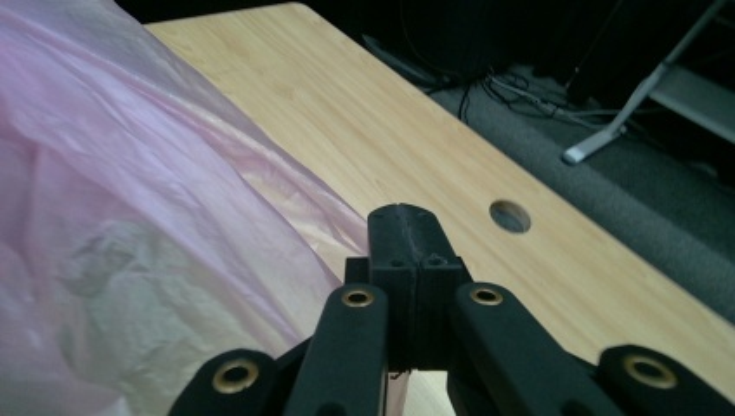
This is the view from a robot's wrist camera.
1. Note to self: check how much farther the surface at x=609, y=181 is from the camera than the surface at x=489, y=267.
1.18 m.
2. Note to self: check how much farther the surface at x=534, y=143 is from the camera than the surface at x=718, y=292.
0.39 m.
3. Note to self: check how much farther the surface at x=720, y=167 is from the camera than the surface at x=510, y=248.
1.28 m.
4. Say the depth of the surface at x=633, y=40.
1.65 m.
